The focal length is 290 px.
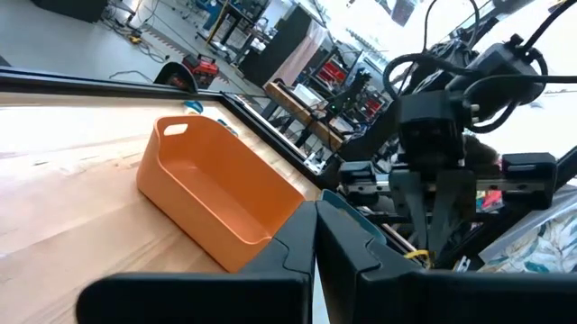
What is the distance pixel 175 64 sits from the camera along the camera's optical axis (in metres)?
0.655

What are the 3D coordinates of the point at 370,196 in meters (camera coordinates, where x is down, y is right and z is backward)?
(0.037, 0.091, -0.335)

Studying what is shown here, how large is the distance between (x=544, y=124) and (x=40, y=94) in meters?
3.937

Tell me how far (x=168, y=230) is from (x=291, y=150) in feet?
1.830

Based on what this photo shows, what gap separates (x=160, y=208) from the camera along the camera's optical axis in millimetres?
329

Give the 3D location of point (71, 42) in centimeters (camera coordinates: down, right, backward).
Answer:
(-110.2, -197.5, -260.6)

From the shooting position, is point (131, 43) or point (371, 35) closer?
point (131, 43)

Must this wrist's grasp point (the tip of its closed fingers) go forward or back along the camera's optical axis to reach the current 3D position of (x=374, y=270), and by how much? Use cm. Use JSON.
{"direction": "back", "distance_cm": 5.1}

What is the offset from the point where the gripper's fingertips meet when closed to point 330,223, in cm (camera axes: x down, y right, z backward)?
(-0.2, 0.1, 2.5)

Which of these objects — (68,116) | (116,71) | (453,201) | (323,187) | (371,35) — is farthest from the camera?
(371,35)

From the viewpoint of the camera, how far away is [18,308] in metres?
0.183

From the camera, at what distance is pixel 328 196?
53.5 centimetres

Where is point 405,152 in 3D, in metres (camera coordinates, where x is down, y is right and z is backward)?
(-0.012, 0.114, -0.289)

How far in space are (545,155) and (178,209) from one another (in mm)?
345

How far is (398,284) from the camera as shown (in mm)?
43

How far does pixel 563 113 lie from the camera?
2.894 meters

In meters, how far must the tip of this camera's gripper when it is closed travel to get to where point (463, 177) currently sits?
0.201

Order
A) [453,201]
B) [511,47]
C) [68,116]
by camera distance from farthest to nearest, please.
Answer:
[68,116] > [511,47] > [453,201]

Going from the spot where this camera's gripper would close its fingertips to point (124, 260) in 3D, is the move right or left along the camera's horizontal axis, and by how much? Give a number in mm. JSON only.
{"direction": "left", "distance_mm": 155}

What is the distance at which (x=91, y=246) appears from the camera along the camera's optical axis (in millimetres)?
245

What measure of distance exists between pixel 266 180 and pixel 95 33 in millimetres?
3693

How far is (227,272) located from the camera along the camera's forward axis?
0.319 meters

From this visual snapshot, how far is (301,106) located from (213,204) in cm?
170.8

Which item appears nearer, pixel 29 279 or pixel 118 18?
pixel 29 279

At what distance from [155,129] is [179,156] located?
0.398ft

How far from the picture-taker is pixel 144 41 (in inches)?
154.91

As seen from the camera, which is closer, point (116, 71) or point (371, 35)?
point (116, 71)
